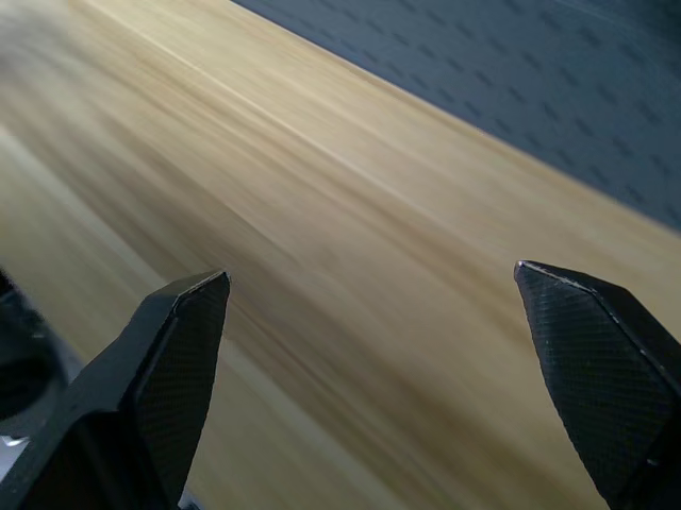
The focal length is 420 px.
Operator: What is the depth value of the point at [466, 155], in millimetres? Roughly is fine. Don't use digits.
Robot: two hundred ninety millimetres
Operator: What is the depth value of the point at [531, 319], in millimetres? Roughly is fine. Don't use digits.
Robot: ninety-seven millimetres
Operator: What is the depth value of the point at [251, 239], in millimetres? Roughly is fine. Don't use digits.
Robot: two hundred thirty-four millimetres
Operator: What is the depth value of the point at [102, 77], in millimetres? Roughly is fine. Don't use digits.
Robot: three hundred twenty-three millimetres
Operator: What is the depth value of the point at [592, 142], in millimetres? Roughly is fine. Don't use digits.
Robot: two hundred seventy millimetres
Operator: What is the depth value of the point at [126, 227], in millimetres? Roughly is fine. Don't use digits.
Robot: two hundred thirty-six millimetres
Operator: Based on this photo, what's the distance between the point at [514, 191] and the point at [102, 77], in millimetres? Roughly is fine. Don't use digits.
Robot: three hundred seventeen millimetres
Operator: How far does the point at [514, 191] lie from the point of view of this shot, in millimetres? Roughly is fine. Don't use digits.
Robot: two hundred seventy millimetres
